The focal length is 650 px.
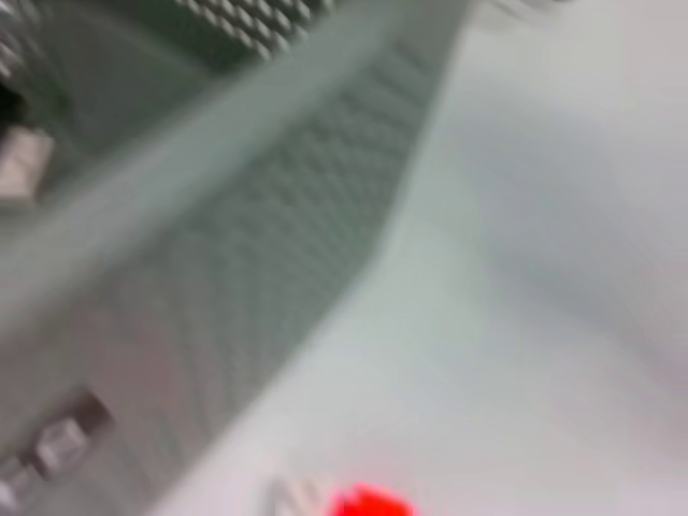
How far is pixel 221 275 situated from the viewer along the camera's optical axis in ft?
0.452

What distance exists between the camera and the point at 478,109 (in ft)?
1.040

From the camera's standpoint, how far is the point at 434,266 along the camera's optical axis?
0.268m

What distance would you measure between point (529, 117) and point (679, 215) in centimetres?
8.1

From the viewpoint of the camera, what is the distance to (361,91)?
0.465 feet

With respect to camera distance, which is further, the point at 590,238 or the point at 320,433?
the point at 590,238

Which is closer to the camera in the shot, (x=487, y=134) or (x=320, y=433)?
(x=320, y=433)

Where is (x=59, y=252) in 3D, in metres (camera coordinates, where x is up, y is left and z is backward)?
(0.001, 0.032, -0.077)

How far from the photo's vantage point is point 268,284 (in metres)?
0.167

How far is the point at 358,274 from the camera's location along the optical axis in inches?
10.26

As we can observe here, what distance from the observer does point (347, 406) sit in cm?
23.4

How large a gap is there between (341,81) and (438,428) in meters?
0.145

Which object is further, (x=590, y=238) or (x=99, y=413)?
(x=590, y=238)

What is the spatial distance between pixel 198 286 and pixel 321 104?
43mm

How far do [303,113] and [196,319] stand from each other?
0.050 meters

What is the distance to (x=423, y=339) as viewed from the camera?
250mm

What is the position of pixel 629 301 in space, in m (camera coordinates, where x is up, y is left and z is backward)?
(-0.016, -0.118, -0.268)

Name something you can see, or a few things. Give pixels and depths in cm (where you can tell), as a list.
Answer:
- bin wall [269,269]: 16.1 cm
- red block [367,503]
